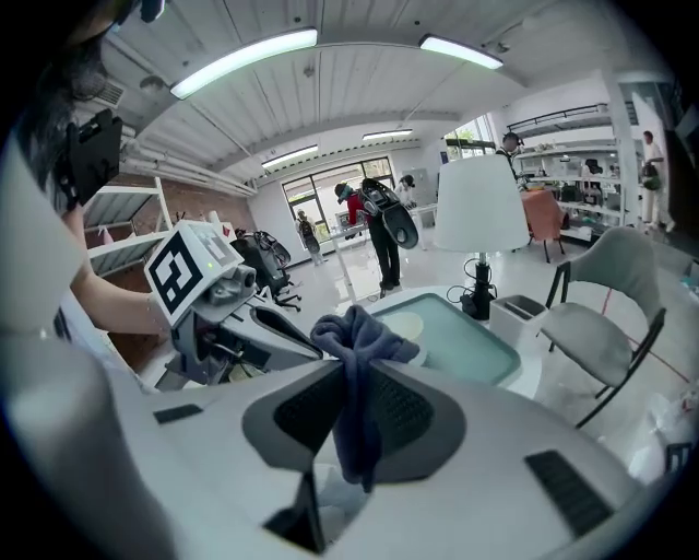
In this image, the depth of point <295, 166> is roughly 3.97 m.
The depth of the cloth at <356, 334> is 0.12 m.
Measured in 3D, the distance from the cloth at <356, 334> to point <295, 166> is 5.22 m.
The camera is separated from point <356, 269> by 3.03 m.
